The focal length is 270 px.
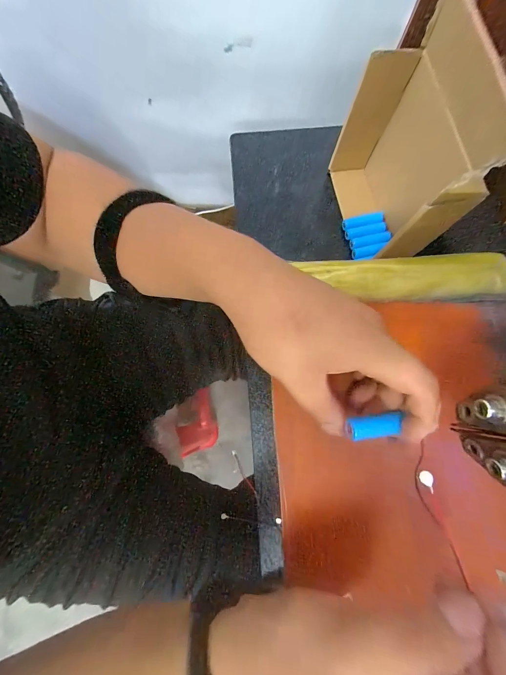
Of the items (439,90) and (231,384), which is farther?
(231,384)

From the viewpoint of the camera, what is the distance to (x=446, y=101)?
0.290 metres

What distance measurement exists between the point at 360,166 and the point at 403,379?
0.351 metres

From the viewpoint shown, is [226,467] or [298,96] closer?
[298,96]

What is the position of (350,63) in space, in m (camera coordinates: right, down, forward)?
(0.236, -0.661, 0.660)

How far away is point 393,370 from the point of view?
147 millimetres

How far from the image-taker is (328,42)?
595 millimetres

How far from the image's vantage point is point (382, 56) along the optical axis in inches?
9.82

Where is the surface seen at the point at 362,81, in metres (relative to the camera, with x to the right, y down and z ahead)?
(0.109, -0.255, 0.272)

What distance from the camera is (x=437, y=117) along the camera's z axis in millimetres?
310

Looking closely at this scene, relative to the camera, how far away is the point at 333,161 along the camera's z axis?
0.369 meters

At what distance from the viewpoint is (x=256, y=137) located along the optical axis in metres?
0.389

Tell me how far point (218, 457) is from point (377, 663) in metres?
0.937

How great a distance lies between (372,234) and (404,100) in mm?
136

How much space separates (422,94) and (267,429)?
39.7 centimetres

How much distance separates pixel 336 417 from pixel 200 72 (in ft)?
2.276

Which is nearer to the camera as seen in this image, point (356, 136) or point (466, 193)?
point (466, 193)

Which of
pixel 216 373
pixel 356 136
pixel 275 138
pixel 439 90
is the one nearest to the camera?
pixel 439 90

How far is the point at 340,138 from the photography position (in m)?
0.340

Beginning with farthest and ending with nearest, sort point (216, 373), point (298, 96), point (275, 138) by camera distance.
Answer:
point (298, 96), point (216, 373), point (275, 138)

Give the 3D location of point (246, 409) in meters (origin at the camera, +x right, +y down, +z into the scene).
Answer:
(-0.024, 0.263, 1.004)

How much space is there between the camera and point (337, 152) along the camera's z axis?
0.357 m

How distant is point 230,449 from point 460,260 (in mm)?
920
